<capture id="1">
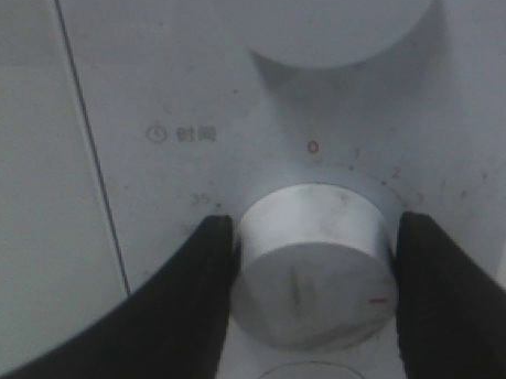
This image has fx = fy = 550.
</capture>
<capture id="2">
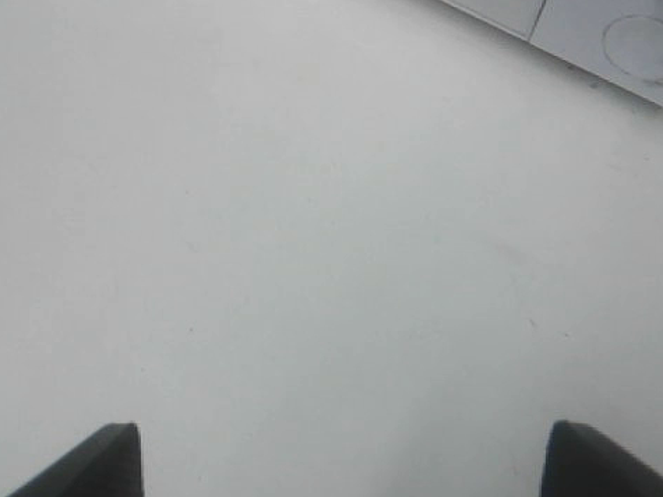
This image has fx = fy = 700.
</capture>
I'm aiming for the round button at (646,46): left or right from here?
right
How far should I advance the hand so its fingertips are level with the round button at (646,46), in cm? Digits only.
20.3
